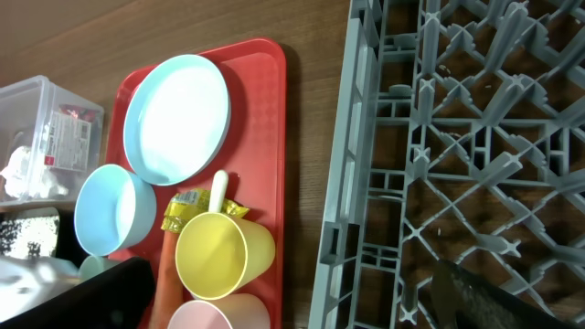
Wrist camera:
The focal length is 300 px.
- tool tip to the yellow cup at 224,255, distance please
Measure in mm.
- 250 mm
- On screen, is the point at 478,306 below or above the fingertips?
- below
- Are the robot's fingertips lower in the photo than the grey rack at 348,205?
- yes
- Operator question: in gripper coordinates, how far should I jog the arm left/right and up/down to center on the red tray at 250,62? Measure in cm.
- left by 5.3 cm / up by 3.1 cm
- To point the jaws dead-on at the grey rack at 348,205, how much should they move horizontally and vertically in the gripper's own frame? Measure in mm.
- right by 47 mm / down by 59 mm
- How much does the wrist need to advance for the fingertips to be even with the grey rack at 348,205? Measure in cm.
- 13.3 cm
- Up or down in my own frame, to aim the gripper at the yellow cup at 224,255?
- down
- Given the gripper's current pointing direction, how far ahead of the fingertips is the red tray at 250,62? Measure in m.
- 0.338 m
